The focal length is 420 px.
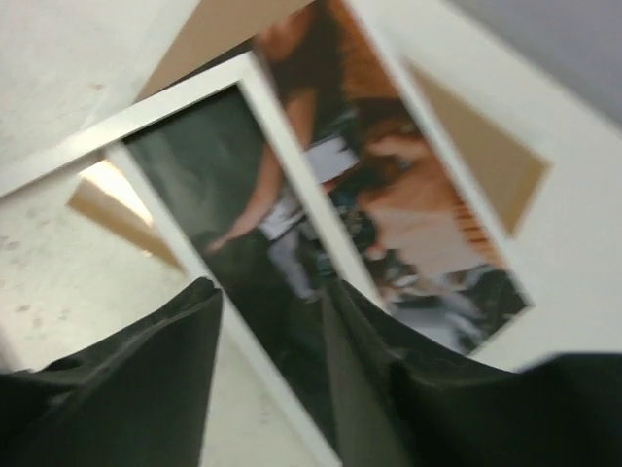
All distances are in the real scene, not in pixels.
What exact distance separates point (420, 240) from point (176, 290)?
252mm

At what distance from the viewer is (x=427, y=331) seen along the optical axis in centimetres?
44.9

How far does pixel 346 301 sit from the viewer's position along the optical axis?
116 mm

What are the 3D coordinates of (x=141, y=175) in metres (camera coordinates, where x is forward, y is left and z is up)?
(0.376, 0.156, 0.053)

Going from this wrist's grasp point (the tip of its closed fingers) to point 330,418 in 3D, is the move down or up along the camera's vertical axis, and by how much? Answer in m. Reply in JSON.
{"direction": "down", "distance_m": 0.166}

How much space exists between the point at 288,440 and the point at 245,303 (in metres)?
0.143

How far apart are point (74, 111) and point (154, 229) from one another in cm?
12.8

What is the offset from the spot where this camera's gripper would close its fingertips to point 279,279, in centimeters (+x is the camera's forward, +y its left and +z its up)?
(26.0, 1.7, -2.7)

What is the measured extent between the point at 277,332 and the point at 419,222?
18.5 centimetres

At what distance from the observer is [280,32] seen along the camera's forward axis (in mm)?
416

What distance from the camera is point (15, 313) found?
348mm

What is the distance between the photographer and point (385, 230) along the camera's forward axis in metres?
0.440

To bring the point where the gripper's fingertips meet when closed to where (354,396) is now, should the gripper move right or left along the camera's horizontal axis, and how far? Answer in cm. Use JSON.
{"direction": "right", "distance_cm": 2.5}

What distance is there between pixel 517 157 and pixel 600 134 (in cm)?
12.1

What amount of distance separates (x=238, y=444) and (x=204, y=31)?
1.305 feet

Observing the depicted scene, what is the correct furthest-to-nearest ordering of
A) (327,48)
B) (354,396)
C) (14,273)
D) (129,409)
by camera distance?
(327,48) → (14,273) → (354,396) → (129,409)

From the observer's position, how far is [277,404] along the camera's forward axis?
1.346 ft

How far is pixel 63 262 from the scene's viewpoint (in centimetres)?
36.0

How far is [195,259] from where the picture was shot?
38.8 cm

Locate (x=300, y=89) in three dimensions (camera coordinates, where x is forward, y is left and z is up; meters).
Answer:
(0.419, 0.011, 0.142)

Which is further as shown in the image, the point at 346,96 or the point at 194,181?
the point at 346,96

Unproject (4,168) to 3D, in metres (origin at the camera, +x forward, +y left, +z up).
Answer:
(0.348, 0.269, 0.057)

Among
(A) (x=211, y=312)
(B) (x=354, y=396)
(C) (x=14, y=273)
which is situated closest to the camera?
(B) (x=354, y=396)

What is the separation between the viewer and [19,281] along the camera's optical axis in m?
0.350

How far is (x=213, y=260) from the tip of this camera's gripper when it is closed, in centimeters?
25.6

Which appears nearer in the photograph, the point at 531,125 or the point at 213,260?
the point at 213,260
